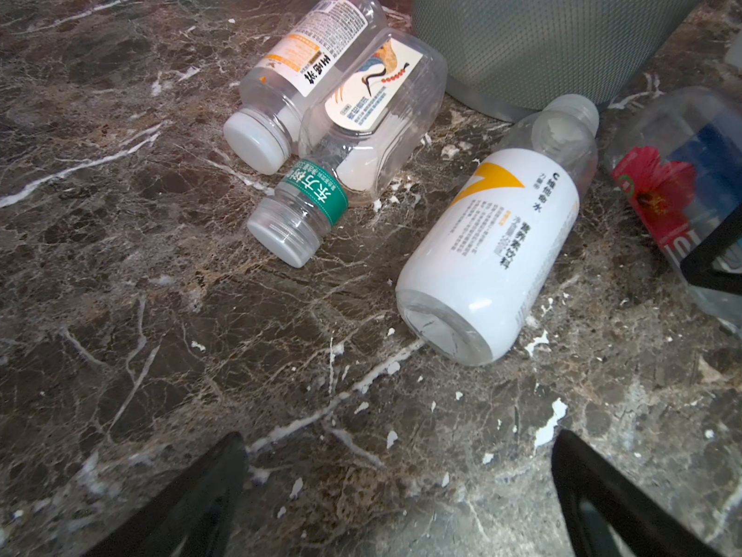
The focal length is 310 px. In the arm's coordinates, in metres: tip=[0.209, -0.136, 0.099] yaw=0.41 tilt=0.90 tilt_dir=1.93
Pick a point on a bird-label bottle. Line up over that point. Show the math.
Bird-label bottle: at (363, 130)
Going straight down, the gripper lands at: (383, 437)
Offset right in the picture ≈ -0.014 m
Offset up in the picture ≈ 0.152 m
Picture right, in the arm's axes = (cos(yaw), sin(yaw)) = (cos(0.41), sin(0.41)) = (0.917, 0.399)
Picture up, in the arm's axes = (-sin(yaw), cos(yaw)) = (-0.399, 0.917)
Move = offset right × picture right + offset up × picture up = -0.014 × (0.917, 0.399) + 0.152 × (-0.399, 0.917) = (-0.073, 0.134) m
Target = tip + move = (0.209, -0.136) + (-0.073, 0.134) = (0.136, -0.002) m
Distance to move = √((-0.073)² + 0.134²) = 0.153 m
Already lined up (within 0.02 m)? 0.153 ≥ 0.02, so no
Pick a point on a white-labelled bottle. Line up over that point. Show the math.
White-labelled bottle: at (475, 273)
Going straight down, the gripper lands at: (383, 437)
Offset right in the picture ≈ 0.039 m
Offset up in the picture ≈ 0.064 m
Picture right, in the arm's axes = (cos(yaw), sin(yaw)) = (cos(0.41), sin(0.41)) = (0.917, 0.399)
Picture up, in the arm's axes = (-sin(yaw), cos(yaw)) = (-0.399, 0.917)
Move = offset right × picture right + offset up × picture up = 0.039 × (0.917, 0.399) + 0.064 × (-0.399, 0.917) = (0.010, 0.074) m
Target = tip + move = (0.209, -0.136) + (0.010, 0.074) = (0.219, -0.062) m
Distance to move = √(0.010² + 0.074²) = 0.075 m
Already lined up (within 0.02 m)? 0.075 ≥ 0.02, so no
